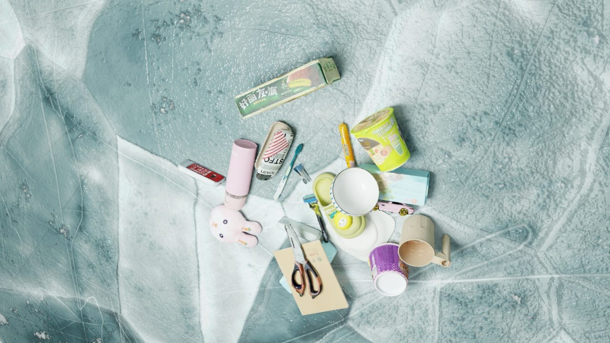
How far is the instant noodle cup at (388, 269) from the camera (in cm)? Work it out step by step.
Opposite edges: (388, 242), (388, 296)
True size across the line of sight ≈ 13.7 cm
Size in pixels = 296 - 242 = 54 px
Focal length ≈ 440 px
Distance = focal length * true size / size in pixels = 440 * 13.7 / 54 = 111.6 cm
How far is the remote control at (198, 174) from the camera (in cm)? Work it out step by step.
Opposite edges: (180, 163), (221, 183)
True size across the line of sight ≈ 13.3 cm
Size in pixels = sqrt((221 - 180)^2 + (183 - 163)^2) = 46 px
Distance = focal length * true size / size in pixels = 440 * 13.3 / 46 = 127.2 cm
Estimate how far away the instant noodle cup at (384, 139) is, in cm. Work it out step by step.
Opposite edges: (370, 115), (398, 167)
True size across the line of sight ≈ 14.0 cm
Size in pixels = sqrt((398 - 370)^2 + (167 - 115)^2) = 59 px
Distance = focal length * true size / size in pixels = 440 * 14.0 / 59 = 104.4 cm
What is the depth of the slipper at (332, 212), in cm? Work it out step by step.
Opposite edges: (316, 176), (358, 236)
True size across the line of sight ≈ 18.5 cm
Size in pixels = sqrt((358 - 316)^2 + (236 - 176)^2) = 73 px
Distance = focal length * true size / size in pixels = 440 * 18.5 / 73 = 111.5 cm
